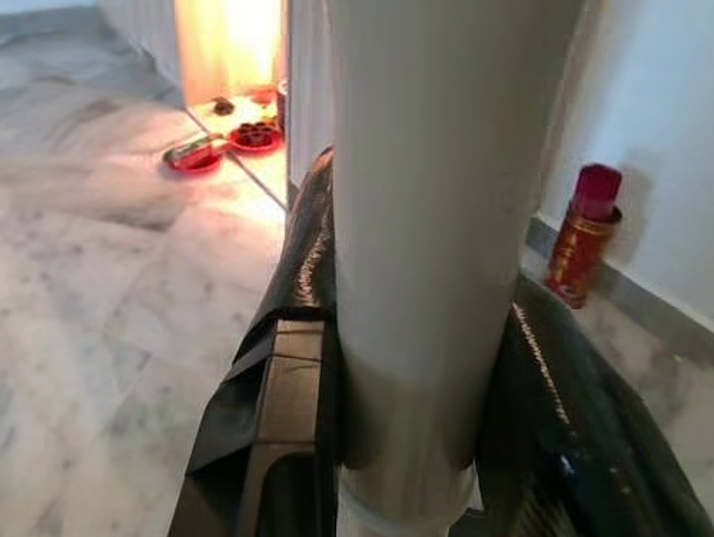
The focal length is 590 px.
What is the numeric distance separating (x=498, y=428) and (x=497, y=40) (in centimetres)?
4.4

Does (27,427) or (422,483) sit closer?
(422,483)

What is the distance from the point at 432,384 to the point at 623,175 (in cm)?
121.1

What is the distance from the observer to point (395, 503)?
3.43 inches

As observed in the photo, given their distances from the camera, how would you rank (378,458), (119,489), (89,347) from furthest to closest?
(89,347) > (119,489) > (378,458)

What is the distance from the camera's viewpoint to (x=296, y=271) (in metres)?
0.081

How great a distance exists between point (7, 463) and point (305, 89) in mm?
827

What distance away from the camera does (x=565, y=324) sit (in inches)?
2.89

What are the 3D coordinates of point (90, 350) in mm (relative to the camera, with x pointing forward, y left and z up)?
(1063, 479, -146)

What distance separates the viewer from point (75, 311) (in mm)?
1132

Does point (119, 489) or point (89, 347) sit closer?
point (119, 489)

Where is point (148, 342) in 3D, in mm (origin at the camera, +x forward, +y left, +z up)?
(1082, 382, -136)

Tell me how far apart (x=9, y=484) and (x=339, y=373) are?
100.5 centimetres

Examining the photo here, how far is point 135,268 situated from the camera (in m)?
1.237

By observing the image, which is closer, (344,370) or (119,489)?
(344,370)

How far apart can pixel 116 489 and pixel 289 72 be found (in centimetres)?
82.9

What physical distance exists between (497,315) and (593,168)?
1.110m

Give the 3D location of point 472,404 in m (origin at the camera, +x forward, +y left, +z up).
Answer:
(0.073, -0.014, -0.017)

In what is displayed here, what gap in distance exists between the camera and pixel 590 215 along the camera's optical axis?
1.083 meters

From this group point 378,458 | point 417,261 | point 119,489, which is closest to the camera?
point 417,261

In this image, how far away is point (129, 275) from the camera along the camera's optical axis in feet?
4.005

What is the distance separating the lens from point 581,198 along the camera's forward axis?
1.079m

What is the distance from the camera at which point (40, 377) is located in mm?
1012
